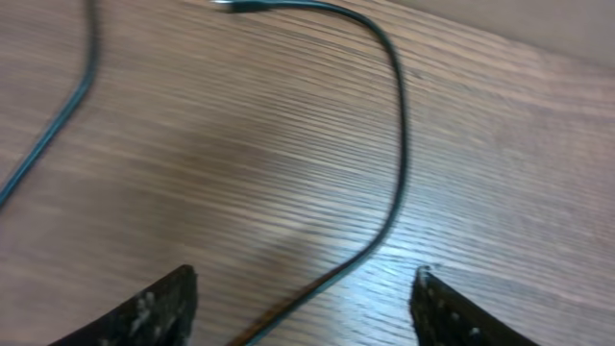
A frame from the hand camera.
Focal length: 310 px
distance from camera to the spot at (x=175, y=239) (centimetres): 18.1
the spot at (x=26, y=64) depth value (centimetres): 19.6
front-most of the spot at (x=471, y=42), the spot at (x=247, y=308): spot at (x=247, y=308)
